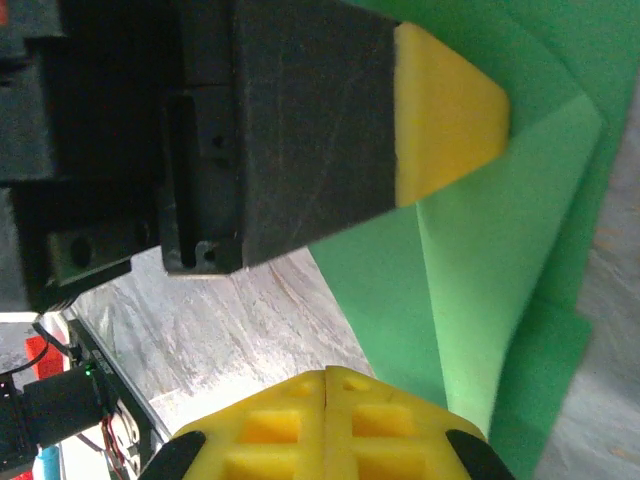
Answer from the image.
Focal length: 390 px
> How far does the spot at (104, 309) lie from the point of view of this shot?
About 14.7 in.
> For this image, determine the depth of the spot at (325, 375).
About 3.4 in.
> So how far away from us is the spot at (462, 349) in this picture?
About 4.7 in.
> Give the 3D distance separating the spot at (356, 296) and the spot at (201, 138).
About 3.4 in.
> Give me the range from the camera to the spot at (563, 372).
About 4.0 in.
